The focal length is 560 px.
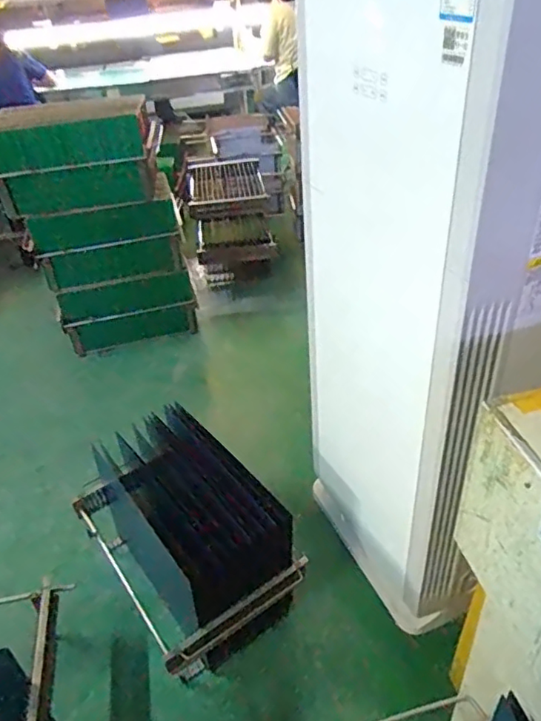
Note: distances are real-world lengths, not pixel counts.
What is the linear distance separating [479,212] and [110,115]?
1.768 metres

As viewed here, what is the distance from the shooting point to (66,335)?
2706mm

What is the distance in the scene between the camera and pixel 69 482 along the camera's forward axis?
2.142 meters

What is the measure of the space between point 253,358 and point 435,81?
151.2 centimetres

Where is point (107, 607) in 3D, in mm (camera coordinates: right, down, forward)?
(-504, 765, 1739)

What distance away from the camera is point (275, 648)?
5.102 feet

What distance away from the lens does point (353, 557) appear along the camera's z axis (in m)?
1.720

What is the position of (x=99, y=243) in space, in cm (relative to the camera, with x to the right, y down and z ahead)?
(-77.1, -52.7, 253.5)

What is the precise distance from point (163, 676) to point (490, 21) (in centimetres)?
163.7

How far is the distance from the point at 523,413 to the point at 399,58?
864 mm

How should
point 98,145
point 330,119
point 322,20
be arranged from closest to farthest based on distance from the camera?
point 322,20 < point 330,119 < point 98,145

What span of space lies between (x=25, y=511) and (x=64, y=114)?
1555mm

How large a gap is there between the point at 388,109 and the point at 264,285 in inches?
67.60

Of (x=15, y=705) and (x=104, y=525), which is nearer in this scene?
(x=15, y=705)

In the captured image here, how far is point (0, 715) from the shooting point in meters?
1.373

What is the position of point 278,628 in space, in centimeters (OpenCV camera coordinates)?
(2.2, 75.9, 159.0)

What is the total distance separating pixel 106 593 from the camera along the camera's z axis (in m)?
1.776

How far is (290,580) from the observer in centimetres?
147.4

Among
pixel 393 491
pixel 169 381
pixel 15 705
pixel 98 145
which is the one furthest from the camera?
pixel 169 381

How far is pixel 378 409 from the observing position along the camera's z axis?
1684 mm

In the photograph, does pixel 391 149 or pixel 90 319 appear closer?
pixel 391 149

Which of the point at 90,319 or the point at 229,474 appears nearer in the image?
the point at 229,474

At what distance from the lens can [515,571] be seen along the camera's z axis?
662 mm
